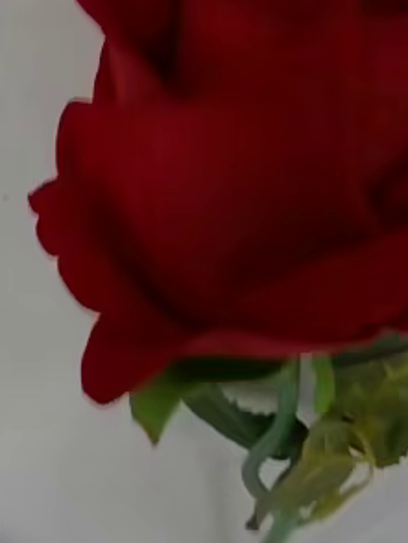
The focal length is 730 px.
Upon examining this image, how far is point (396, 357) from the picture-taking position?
185 mm

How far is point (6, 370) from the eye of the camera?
8.28 inches

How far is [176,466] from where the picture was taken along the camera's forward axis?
9.07 inches

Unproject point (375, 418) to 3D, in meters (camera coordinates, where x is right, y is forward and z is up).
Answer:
(0.043, 0.190, -0.037)

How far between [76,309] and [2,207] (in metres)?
0.035

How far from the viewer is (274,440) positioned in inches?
8.22

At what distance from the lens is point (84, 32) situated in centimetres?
14.3

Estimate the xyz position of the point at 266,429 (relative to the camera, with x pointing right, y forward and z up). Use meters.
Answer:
(0.017, 0.207, -0.044)

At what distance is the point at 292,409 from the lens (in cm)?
19.8

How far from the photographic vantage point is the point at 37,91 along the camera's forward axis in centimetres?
15.2

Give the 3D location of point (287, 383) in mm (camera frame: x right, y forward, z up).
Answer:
(21, 192, -29)

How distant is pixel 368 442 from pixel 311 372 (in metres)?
0.023

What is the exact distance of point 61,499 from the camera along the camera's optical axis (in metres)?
0.249

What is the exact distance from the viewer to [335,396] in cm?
19.0

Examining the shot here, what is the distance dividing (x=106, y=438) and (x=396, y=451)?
85mm
